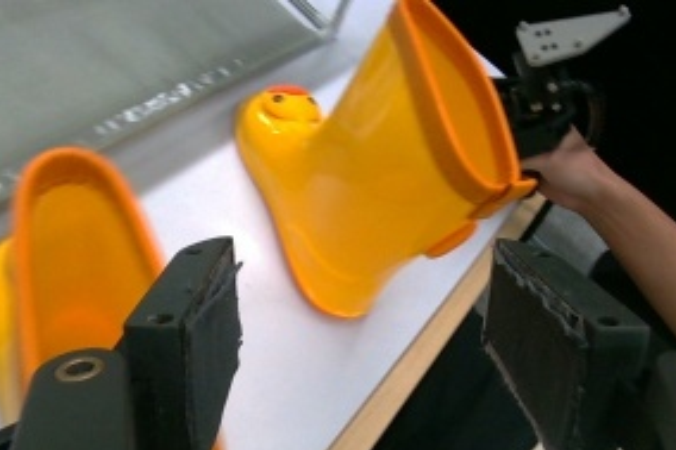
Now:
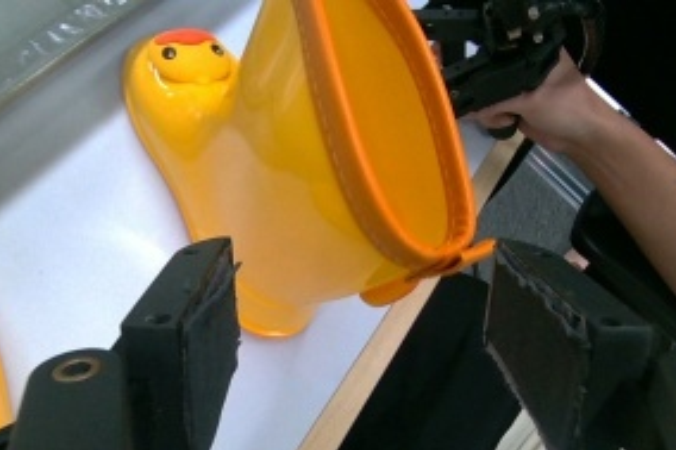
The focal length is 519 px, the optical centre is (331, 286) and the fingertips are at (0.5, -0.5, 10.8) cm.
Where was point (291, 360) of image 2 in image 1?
[352, 342]
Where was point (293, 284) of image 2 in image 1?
[363, 264]
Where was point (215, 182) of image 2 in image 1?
[304, 190]
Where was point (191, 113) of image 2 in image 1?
[289, 141]
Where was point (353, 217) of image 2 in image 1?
[438, 166]
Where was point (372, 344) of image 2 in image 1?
[417, 343]
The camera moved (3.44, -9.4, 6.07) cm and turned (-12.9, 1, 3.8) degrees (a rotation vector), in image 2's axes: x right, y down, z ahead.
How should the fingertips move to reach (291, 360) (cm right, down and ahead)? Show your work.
In image 1: (352, 342)
Lens distortion: small
Corrected for the turn = (352, 342) rotated by (12.9, -1, -3.8) degrees = (343, 224)
Disparity in y = 224 − 360 = -136 px
Pixels from centre = 224 − 286 = -62 px
Depth = (focal length × move down − pixels from centre × move ahead) ÷ disparity = (519 × (-9.4) − (-62) × 6.07) ÷ (-136) = (-4878.6 − (-376.34)) ÷ (-136) = -4502.26 ÷ (-136) = 33.1 cm
Right of the camera = (x − centre x) × depth ÷ focal length = (291 − 331) × 33.1 ÷ 519 = -2.6 cm
Down from the camera = (y − centre y) × depth ÷ focal length = (360 − 286) × 33.1 ÷ 519 = 4.7 cm
Offset = (right, down, depth) − fingertips = (-2.6, 4.7, 33.1) − (0.5, -0.5, 10.8) = (-3.1, 5.2, 22.3) cm
Is that point where the fingertips would close? no
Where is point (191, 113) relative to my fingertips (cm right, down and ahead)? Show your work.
In image 1: (289, 141)
Lens distortion: small
Corrected for the turn = (289, 141) rotated by (12.9, -1, -3.8) degrees = (261, 8)
Disparity in y = 8 − 113 = -105 px
Pixels from centre = 8 − 286 = -278 px
Depth = (focal length × move down − pixels from centre × move ahead) ÷ disparity = (519 × (-9.4) − (-278) × 6.07) ÷ (-105) = (-4878.6 − (-1687.46)) ÷ (-105) = -3191.14 ÷ (-105) = 30.4 cm
Right of the camera = (x − centre x) × depth ÷ focal length = (191 − 331) × 30.4 ÷ 519 = -8.2 cm
Down from the camera = (y − centre y) × depth ÷ focal length = (113 − 286) × 30.4 ÷ 519 = -10.1 cm
Offset = (right, down, depth) − fingertips = (-8.2, -10.1, 30.4) − (0.5, -0.5, 10.8) = (-8.7, -9.6, 19.6) cm
Is that point where the fingertips would close? no
